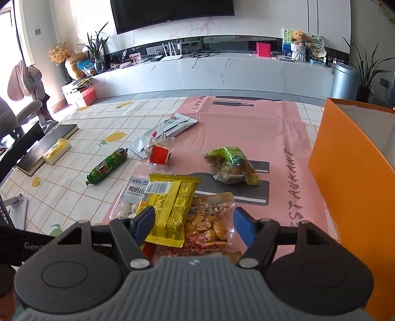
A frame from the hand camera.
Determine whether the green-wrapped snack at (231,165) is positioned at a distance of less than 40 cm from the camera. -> yes
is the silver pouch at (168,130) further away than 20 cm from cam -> yes
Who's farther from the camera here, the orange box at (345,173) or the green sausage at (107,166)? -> The green sausage is deeper.
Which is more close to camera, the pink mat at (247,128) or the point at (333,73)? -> The pink mat at (247,128) is nearer the lens.
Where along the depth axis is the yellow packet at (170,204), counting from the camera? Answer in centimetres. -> It's 19.1 cm away.
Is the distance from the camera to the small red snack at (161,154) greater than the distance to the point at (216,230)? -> yes
